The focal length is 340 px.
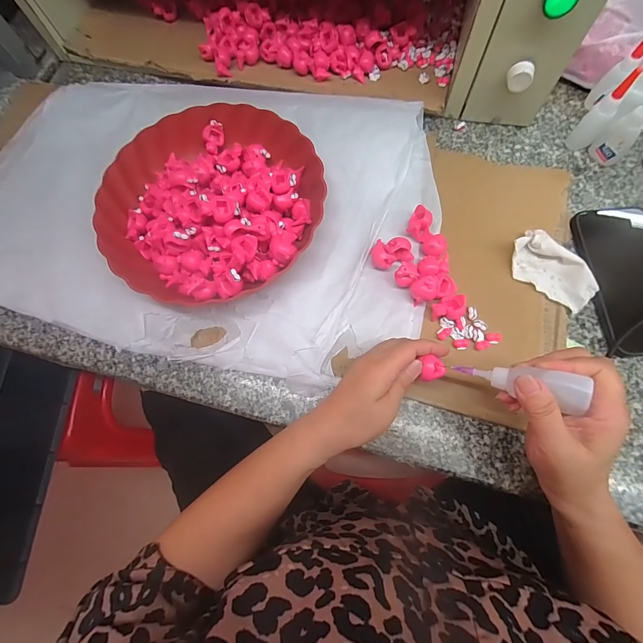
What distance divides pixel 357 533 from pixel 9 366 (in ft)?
1.798

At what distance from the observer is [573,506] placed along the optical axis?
25.2 cm

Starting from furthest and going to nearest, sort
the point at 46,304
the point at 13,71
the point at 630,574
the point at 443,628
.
1. the point at 13,71
2. the point at 46,304
3. the point at 630,574
4. the point at 443,628

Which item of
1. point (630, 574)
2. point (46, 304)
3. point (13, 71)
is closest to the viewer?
point (630, 574)

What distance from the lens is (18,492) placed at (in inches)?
20.22

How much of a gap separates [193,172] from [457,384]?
0.360 meters

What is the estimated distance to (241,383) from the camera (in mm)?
354

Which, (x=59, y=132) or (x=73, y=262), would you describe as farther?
(x=59, y=132)

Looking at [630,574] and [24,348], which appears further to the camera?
[24,348]

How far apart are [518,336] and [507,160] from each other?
0.746ft

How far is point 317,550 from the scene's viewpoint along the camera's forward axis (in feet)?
0.755

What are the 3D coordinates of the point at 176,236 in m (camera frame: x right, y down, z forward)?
(-0.141, -0.083, 0.329)

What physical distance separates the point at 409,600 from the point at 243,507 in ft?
0.492

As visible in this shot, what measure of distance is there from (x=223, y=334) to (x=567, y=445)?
0.311 metres

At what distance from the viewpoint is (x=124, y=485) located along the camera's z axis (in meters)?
1.316

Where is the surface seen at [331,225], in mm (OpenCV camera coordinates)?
(12, -110, 389)

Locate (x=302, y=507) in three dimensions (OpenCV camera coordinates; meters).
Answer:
(-0.024, 0.237, 0.433)

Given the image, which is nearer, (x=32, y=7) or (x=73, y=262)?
(x=73, y=262)

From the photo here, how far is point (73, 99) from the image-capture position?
1.513 ft

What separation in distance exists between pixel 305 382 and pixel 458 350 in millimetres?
159

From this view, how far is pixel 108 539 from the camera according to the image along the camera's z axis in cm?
125.7

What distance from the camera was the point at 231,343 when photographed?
1.173ft

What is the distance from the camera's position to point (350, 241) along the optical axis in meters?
0.379
